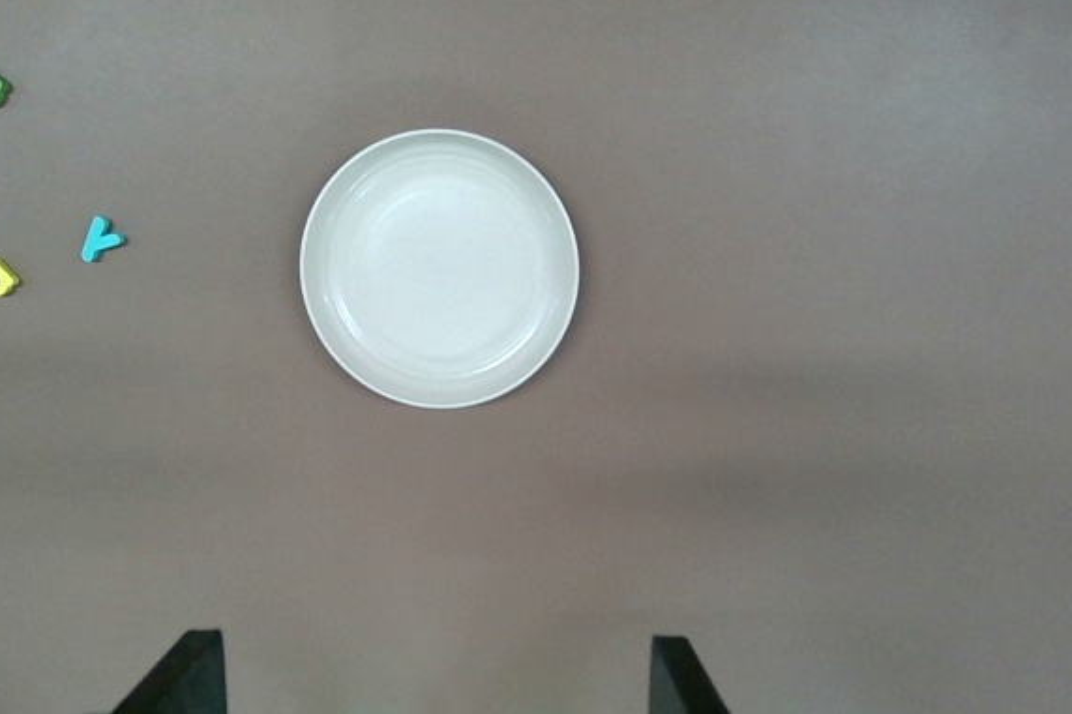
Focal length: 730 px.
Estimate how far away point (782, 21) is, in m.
0.492
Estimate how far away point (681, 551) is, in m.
0.602
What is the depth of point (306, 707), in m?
0.646
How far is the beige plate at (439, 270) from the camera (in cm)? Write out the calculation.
True span ~ 19.9 cm
Opposite edges: (300, 269), (580, 269)
Apparent span = 580 - 300 = 280 px
Depth = focal length * true span / apparent span = 730 * 19.9 / 280 = 51.9 cm
